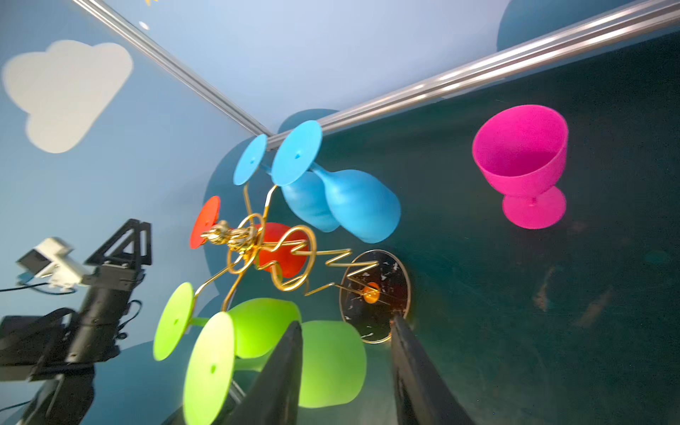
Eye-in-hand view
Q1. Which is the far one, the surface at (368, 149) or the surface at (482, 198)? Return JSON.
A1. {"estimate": "surface at (368, 149)"}

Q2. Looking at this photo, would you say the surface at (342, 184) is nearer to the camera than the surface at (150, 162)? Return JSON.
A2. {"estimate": true}

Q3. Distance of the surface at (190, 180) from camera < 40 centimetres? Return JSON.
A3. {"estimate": false}

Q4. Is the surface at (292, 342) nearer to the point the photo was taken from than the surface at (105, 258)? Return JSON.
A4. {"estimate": true}

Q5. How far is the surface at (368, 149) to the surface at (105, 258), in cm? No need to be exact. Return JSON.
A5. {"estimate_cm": 56}

